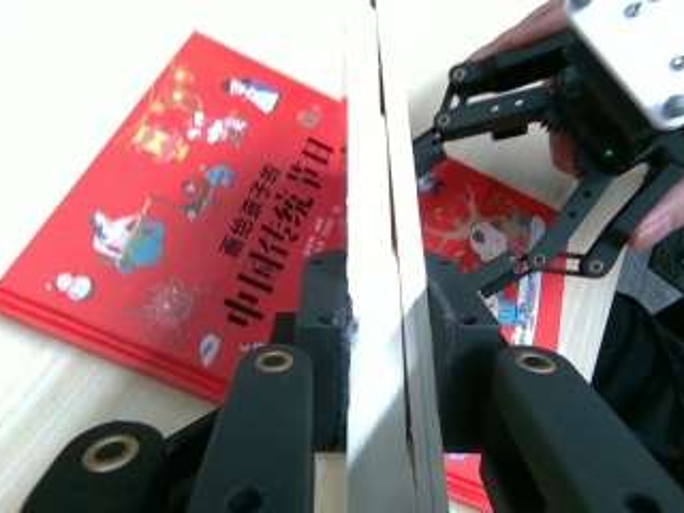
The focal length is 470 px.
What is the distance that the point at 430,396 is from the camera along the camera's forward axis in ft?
0.258

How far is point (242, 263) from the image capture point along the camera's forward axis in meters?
0.210

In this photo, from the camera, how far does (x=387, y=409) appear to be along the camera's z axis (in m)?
0.077

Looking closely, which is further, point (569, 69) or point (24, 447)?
point (569, 69)

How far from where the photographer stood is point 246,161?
0.762ft

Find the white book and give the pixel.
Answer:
[368,193]

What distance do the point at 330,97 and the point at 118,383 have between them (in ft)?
0.605

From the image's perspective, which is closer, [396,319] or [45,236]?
[396,319]

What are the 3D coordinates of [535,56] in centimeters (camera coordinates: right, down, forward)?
(8.4, -8.7, 20.2)

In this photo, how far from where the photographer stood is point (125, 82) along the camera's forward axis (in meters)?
0.241

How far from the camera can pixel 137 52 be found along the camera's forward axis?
25.1cm

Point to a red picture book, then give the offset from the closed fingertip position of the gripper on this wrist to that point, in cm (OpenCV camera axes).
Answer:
[172,214], offset (-8.5, -2.6, 9.6)

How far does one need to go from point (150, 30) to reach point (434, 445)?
0.896ft

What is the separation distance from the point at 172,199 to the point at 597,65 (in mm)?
183

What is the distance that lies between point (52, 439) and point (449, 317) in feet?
0.545

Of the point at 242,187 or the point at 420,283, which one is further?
the point at 242,187

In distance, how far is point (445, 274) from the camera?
0.097 meters

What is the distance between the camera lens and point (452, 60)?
324 mm

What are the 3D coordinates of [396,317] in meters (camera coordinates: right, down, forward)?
(0.010, 0.012, 0.089)
